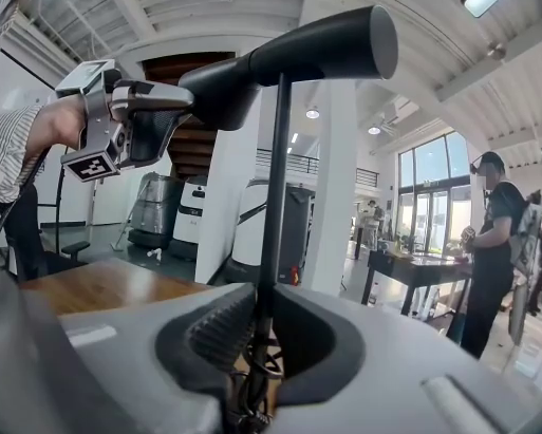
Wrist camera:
1. Which is at less depth: point 181,252 or point 337,90?
point 337,90
2. Which is at less depth: point 361,121 or point 313,270?
point 313,270
3. Which is at less depth: point 224,215 or point 137,204?
point 224,215
4. What's the range from the camera to point 191,227 in centimeters?
183 cm
5. What's the spatial distance between point 137,204 and point 181,252 in centimeters?
104 cm
6. Please estimate how far point 191,227 lies from point 361,121. [centimeters]
745 cm
7. Length of the straight line joining point 313,270 and point 337,90 in centimeters?
135 cm
